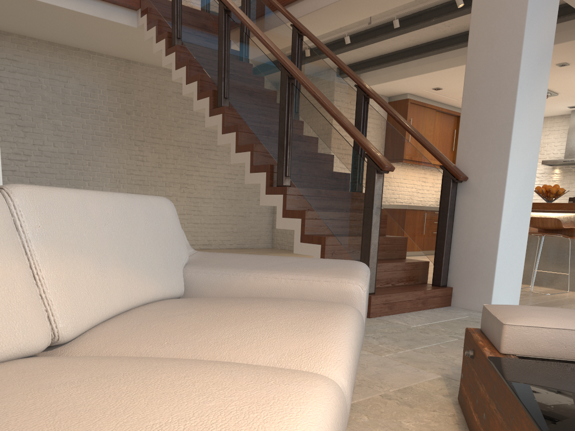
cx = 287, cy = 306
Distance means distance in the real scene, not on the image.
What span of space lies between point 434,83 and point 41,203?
7919 millimetres

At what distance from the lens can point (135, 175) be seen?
773cm

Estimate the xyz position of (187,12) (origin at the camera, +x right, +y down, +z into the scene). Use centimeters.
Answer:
(-105, -310, 515)

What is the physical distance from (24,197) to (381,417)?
1313 mm

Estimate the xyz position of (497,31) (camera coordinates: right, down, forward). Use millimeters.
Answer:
(1533, -2015, 3578)

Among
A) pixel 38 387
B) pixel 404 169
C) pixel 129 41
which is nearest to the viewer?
pixel 38 387

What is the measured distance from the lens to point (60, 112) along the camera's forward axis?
6921 millimetres

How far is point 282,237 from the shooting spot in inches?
369

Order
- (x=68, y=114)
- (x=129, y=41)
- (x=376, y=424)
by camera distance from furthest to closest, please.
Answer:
(x=68, y=114) > (x=129, y=41) > (x=376, y=424)

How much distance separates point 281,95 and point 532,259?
3.46 metres

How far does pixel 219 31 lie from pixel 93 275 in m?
4.19

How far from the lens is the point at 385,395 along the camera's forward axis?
198 centimetres

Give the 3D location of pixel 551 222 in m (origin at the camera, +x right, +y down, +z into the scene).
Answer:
(2.63, -0.84, 4.89)

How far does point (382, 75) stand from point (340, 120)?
16.8 feet

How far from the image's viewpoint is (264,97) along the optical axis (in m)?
4.25

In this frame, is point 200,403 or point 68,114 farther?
point 68,114

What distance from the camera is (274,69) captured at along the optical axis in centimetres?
411

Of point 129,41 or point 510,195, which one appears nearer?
point 510,195

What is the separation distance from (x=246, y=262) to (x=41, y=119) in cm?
627

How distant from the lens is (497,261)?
12.3ft

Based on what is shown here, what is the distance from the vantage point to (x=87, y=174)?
23.9 feet

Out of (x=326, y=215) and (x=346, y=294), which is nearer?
(x=346, y=294)

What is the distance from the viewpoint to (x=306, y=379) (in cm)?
88
